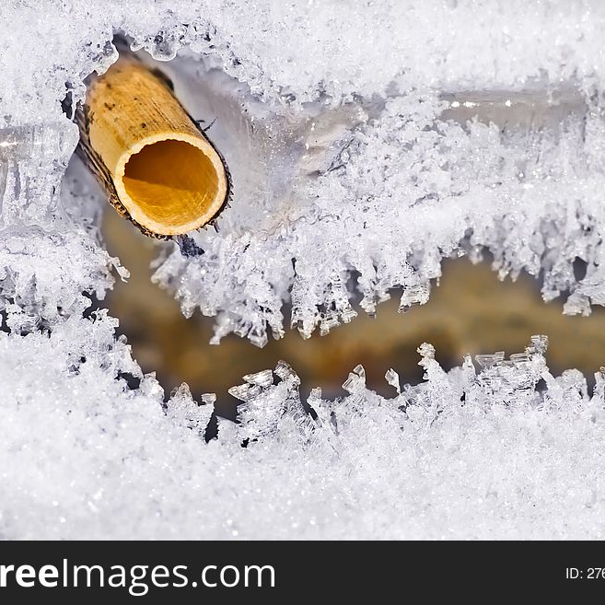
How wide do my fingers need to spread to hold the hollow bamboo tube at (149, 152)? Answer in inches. 0.4 inches
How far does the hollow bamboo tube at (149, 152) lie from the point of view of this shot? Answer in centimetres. 10.5 centimetres
